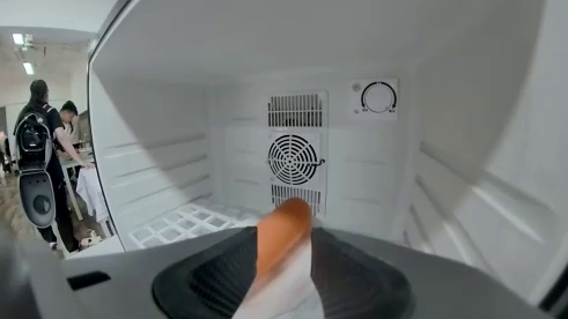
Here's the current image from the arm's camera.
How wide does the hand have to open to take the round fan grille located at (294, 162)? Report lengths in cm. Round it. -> Close to 8 centimeters.
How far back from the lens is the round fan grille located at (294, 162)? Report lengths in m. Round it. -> 0.26 meters or so.
